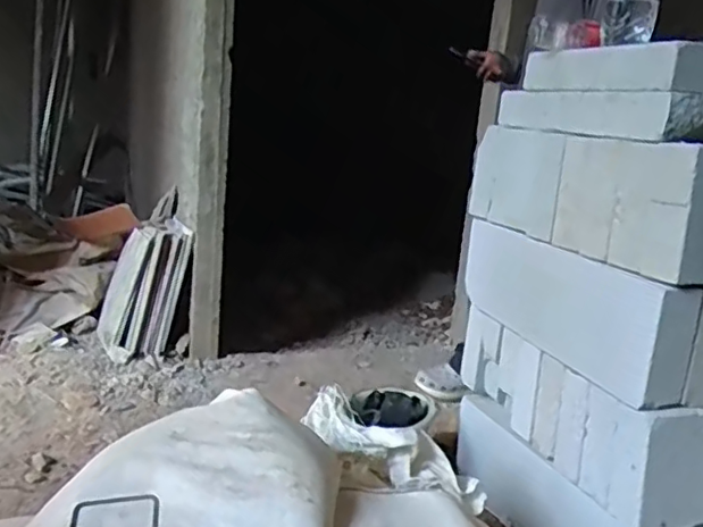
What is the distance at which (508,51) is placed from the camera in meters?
2.203

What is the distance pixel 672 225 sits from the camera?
94.6 cm

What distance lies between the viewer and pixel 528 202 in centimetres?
127.5

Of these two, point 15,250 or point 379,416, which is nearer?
point 379,416

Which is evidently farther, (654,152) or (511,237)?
(511,237)

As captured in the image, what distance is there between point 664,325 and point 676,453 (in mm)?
210

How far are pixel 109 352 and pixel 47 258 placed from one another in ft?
2.139

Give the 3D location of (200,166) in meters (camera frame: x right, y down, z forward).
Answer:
(-0.444, -0.285, 1.926)

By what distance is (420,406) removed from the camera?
1478 millimetres

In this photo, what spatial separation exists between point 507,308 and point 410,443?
1.350ft

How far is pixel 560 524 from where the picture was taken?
123.3 cm

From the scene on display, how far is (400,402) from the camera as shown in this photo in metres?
1.458

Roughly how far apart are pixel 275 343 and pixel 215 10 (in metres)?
1.086

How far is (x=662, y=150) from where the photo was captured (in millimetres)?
969

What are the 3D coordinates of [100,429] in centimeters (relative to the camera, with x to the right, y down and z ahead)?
(-64.3, 42.6, 167.6)

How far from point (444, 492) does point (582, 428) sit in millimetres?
272

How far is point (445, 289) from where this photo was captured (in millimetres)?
2909

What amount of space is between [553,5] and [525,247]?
88.4 cm

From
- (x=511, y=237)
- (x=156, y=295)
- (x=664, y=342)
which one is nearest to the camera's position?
(x=664, y=342)

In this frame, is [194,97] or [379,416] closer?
[379,416]

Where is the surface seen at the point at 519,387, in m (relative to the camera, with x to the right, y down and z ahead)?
(0.341, 0.253, 1.343)

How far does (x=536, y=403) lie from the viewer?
1.275 meters

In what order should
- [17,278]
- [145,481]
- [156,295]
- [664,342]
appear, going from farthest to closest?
[17,278] → [156,295] → [664,342] → [145,481]
